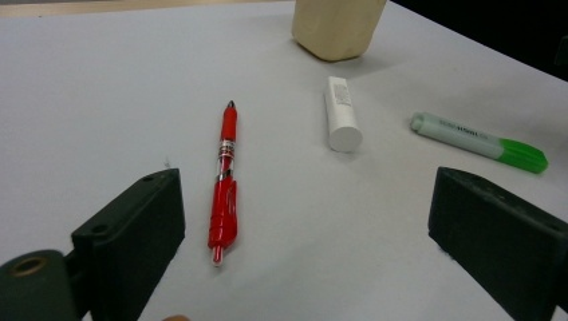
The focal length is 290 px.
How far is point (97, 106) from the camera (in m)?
0.232
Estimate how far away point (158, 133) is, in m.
0.223
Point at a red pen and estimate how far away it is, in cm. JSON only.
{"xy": [224, 209], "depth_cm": 17.4}
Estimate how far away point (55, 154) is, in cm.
19.2
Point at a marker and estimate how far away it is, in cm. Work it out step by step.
Position in the image: (509, 151)
Edge pixels: (412, 119), (546, 163)
Span in the image = sqrt((546 - 412)^2 + (163 - 119)^2) = 141 px
Actual span ≈ 12.2 cm
Depth = focal length * actual span / span in the image = 290 * 12.2 / 141 = 25.1 cm
